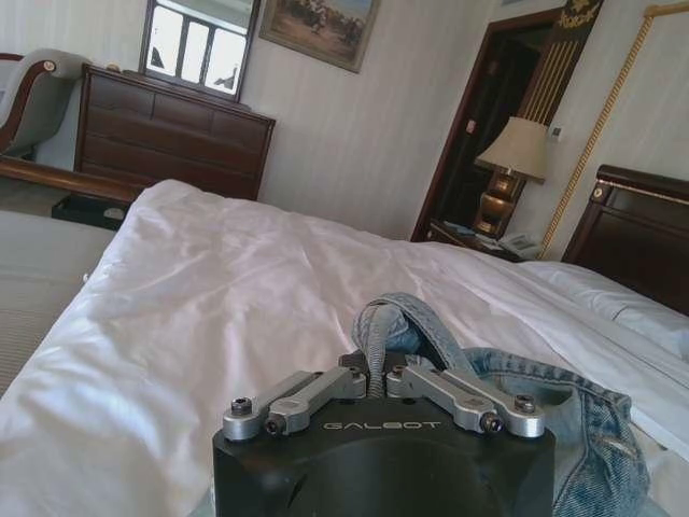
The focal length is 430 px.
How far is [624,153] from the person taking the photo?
2.216 meters

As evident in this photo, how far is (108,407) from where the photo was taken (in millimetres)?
462

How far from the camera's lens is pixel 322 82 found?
3429mm

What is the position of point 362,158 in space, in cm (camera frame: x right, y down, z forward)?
(13.8, -93.0, 377.4)

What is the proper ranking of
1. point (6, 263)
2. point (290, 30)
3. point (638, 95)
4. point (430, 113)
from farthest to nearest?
point (430, 113) → point (290, 30) → point (638, 95) → point (6, 263)

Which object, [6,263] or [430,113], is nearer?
[6,263]

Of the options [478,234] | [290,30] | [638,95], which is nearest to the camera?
[638,95]

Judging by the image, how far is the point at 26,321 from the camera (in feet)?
2.733

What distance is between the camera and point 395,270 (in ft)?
4.475

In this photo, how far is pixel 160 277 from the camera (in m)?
0.789

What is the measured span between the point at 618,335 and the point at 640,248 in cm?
112.6

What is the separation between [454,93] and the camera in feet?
12.404

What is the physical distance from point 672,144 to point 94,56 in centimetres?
354.5

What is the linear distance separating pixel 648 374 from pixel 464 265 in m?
0.705

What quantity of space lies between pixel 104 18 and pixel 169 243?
2815 millimetres

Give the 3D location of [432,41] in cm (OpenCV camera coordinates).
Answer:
(71.8, -186.8, 355.1)

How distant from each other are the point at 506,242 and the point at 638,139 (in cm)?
82.6

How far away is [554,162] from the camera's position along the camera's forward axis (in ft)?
8.683

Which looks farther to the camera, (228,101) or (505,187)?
(228,101)

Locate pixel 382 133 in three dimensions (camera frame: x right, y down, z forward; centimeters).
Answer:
(31.6, -114.9, 373.5)

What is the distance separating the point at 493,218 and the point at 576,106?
821 mm

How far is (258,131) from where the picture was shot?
9.615 feet
